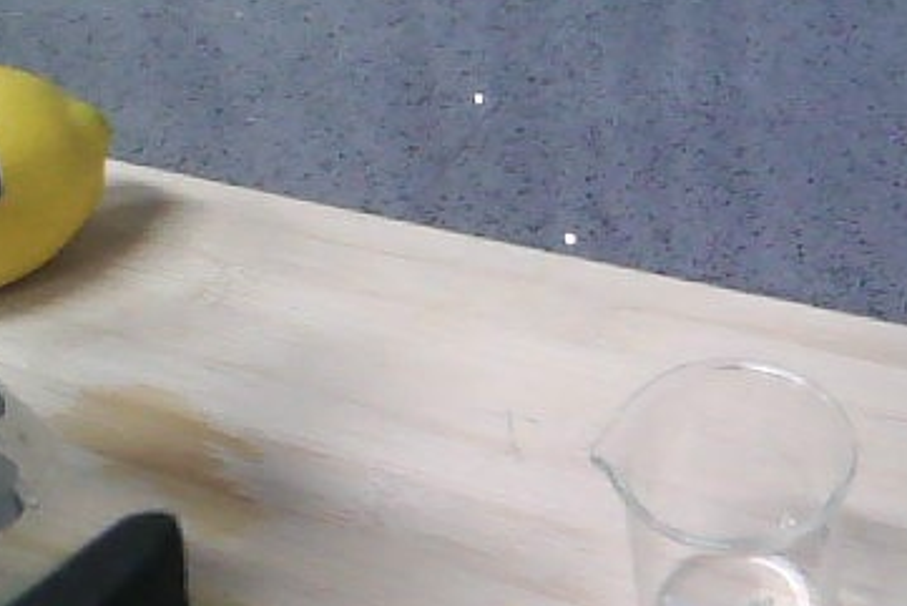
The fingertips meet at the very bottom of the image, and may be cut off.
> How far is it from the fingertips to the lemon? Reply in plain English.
The lemon sits 32.8 centimetres from the gripper's fingertips.
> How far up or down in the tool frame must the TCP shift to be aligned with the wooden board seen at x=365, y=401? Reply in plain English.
For the arm to point straight at the wooden board seen at x=365, y=401, its up/down shift in the gripper's own frame is 9.2 centimetres down.
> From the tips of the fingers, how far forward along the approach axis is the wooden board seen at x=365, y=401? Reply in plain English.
The remaining forward travel before the fingers are even with the wooden board is 22.2 centimetres.
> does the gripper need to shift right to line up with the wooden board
No
